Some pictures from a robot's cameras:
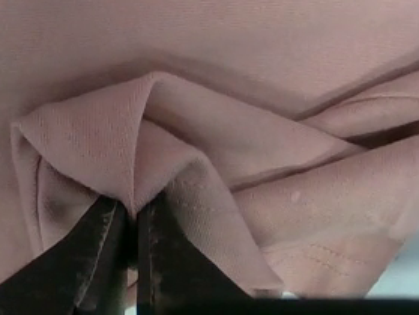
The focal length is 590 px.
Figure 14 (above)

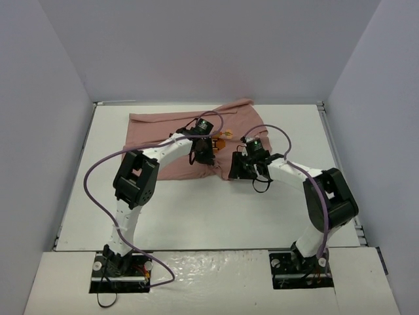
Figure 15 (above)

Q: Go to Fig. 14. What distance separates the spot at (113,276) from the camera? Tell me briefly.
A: Roughly 9.5 centimeters from the viewpoint.
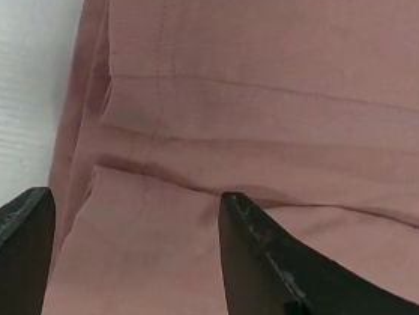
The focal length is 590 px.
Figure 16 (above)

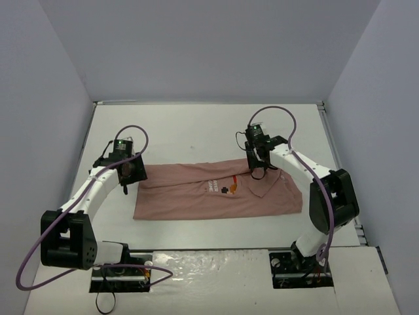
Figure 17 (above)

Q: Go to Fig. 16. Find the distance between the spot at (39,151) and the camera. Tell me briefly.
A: Its depth is about 20.8 centimeters.
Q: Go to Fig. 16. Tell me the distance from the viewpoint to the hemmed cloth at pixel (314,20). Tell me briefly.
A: I'd say 20.6 centimeters.
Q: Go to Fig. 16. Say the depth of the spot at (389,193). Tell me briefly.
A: Close to 23.8 centimeters.
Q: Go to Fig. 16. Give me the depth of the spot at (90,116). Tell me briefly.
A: Approximately 20.2 centimeters.
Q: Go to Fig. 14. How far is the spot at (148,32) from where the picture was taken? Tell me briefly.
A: Its depth is about 14.7 centimeters.
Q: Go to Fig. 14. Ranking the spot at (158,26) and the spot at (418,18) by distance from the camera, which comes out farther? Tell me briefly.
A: It would be the spot at (418,18).
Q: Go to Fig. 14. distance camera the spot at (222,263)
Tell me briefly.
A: The spot at (222,263) sits about 15.8 centimeters away.
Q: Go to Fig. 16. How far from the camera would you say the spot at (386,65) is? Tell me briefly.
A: Somewhere near 21.7 centimeters.
